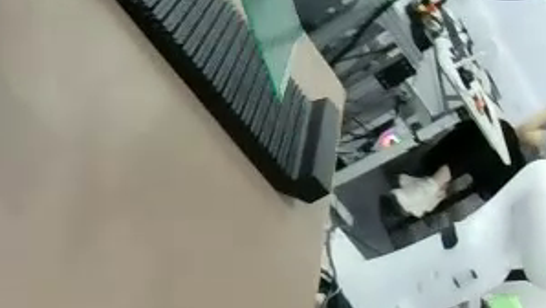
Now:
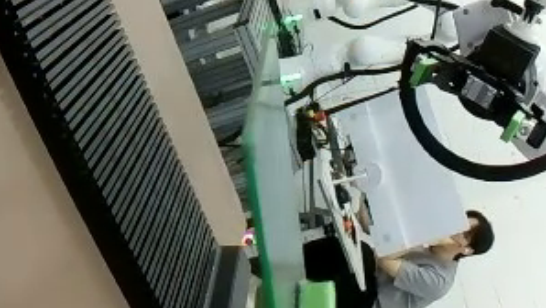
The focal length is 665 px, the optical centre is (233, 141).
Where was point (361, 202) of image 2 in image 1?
[486, 79]
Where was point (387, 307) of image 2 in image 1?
hidden
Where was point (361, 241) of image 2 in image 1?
[498, 118]
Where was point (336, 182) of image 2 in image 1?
[457, 65]
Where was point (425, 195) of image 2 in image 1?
[544, 59]
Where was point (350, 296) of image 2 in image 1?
[501, 174]
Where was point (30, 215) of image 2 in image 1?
[141, 79]
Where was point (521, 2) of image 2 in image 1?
out of view
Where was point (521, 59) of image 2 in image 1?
out of view
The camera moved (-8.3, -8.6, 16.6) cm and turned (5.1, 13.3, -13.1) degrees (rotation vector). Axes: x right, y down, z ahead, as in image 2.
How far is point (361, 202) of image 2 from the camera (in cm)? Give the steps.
In image 1: (486, 79)
Lens distortion: too large to triangulate
Depth ≈ 255.5 cm
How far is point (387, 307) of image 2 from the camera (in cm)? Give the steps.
In image 1: hidden, so can't triangulate
Depth ≈ 314.4 cm
